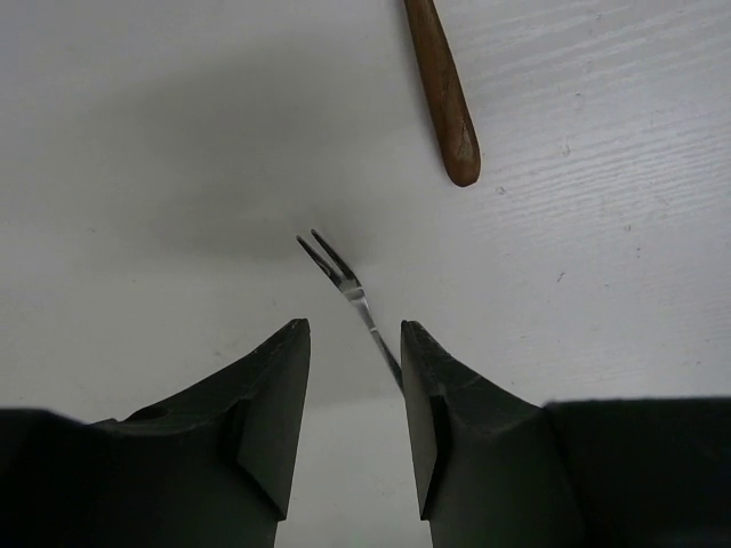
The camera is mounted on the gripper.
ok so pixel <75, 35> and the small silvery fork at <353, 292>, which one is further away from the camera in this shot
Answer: The small silvery fork at <353, 292>
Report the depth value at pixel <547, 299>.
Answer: Approximately 17.9 cm
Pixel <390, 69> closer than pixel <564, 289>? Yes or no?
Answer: Yes
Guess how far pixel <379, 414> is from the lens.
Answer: Approximately 22.0 cm
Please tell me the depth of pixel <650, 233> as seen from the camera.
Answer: Approximately 16.2 cm
